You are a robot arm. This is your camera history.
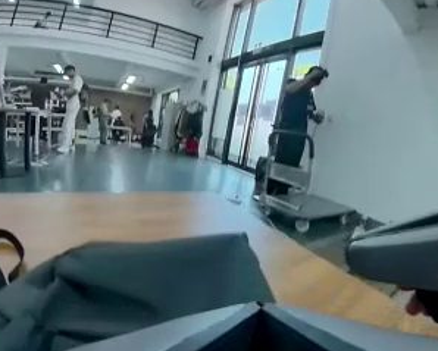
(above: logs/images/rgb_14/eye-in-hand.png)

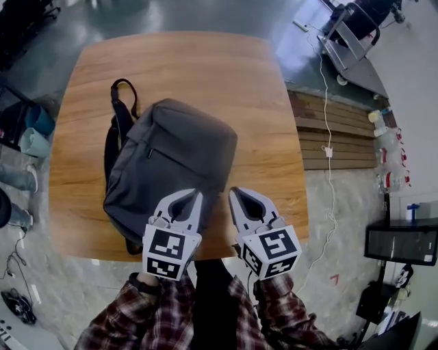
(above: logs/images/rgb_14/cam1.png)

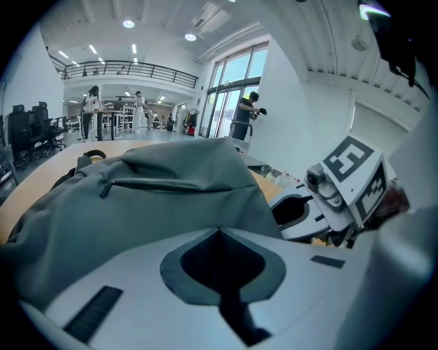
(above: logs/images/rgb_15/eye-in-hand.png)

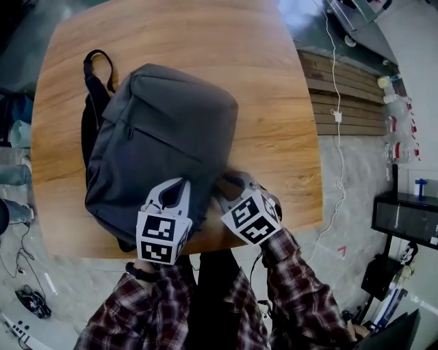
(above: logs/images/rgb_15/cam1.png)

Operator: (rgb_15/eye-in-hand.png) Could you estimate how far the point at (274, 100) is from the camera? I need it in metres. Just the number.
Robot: 2.1
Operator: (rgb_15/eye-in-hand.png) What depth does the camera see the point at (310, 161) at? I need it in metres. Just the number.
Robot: 1.7
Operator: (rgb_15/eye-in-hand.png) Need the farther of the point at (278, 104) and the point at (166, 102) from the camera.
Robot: point at (166, 102)
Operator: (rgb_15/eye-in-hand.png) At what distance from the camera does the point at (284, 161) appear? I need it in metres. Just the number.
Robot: 2.2
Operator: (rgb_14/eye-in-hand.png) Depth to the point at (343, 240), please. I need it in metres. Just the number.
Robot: 1.8
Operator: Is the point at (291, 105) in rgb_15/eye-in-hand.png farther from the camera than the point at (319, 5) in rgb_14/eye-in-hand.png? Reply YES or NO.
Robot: NO
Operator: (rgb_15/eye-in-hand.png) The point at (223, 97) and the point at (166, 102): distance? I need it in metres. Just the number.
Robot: 4.5
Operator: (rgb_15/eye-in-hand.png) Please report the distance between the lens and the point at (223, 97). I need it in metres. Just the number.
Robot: 3.8
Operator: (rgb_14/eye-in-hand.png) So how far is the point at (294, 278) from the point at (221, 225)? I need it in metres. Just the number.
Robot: 0.3
